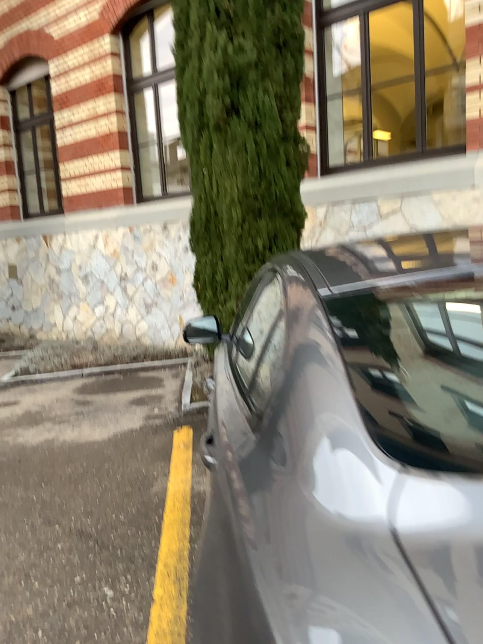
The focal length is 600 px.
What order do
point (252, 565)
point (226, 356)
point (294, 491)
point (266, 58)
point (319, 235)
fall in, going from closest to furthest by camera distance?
1. point (252, 565)
2. point (294, 491)
3. point (319, 235)
4. point (226, 356)
5. point (266, 58)

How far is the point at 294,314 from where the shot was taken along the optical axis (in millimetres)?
1468

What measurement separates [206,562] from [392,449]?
1.78 feet

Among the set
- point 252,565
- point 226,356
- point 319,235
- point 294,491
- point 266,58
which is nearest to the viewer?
point 252,565

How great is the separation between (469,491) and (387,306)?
0.56m

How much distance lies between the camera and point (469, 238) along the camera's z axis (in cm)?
144

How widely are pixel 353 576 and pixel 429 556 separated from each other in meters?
0.09

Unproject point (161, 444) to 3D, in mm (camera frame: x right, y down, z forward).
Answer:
(-583, 894, 4359)

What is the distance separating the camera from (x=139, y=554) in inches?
112

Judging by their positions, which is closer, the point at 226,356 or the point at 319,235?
the point at 319,235

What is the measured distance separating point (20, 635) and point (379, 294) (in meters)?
1.96

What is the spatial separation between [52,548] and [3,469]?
1402 mm

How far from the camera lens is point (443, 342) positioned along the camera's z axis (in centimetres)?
118

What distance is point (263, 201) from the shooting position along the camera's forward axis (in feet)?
16.2

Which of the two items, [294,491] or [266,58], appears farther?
[266,58]

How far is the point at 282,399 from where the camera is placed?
1191 millimetres

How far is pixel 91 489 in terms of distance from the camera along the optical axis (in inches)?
144

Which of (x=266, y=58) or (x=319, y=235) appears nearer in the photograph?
(x=319, y=235)

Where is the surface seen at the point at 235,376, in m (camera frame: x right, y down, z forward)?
(-0.02, 0.16, 1.75)

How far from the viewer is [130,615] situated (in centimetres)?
233

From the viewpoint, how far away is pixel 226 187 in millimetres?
4986

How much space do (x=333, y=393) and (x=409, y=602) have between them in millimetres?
443

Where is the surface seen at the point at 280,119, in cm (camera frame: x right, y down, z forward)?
(31, -163, 485)
